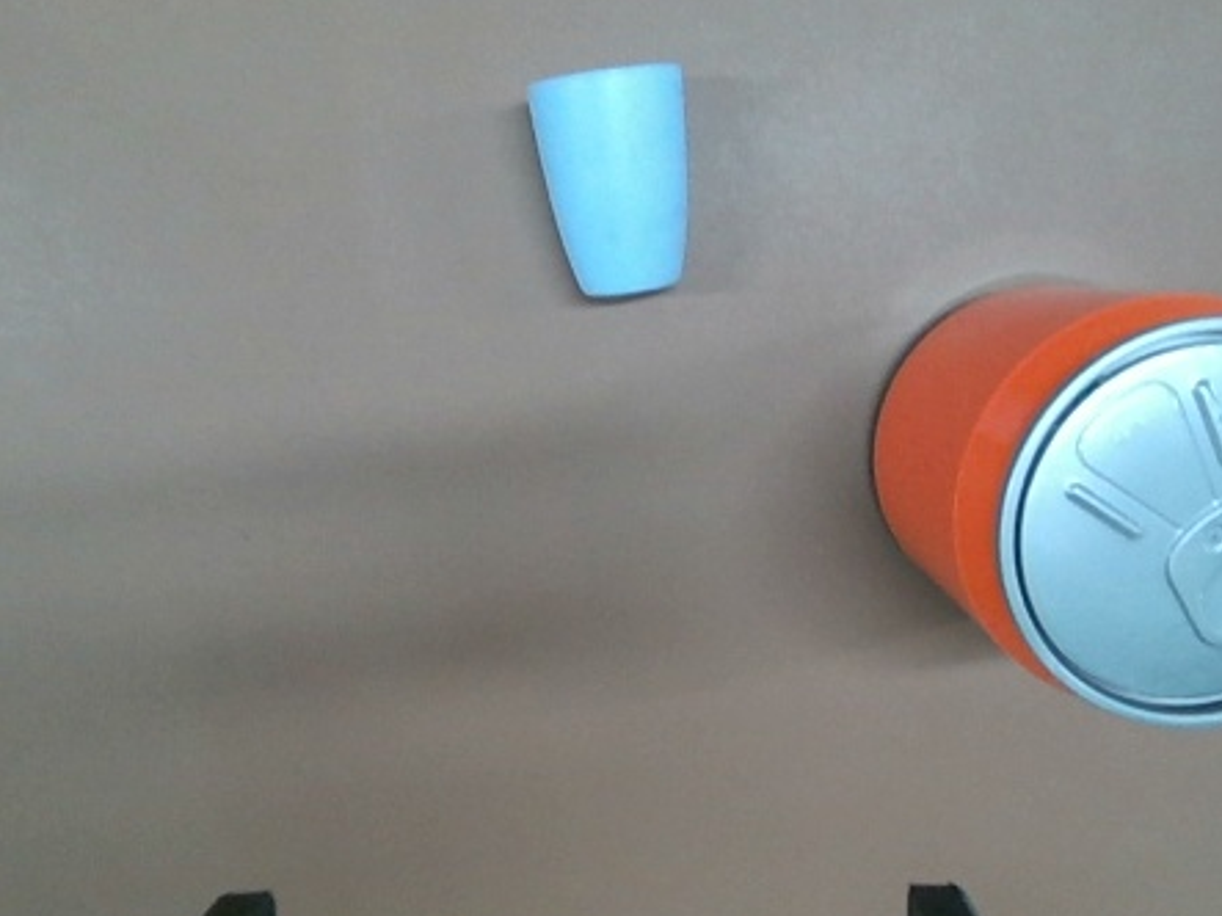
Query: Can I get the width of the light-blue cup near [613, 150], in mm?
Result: 69 millimetres.
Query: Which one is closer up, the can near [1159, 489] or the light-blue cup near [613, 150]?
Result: The can.
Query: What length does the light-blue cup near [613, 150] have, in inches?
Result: 4.2 inches.
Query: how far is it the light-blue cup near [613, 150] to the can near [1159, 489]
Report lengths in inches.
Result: 11.5 inches.
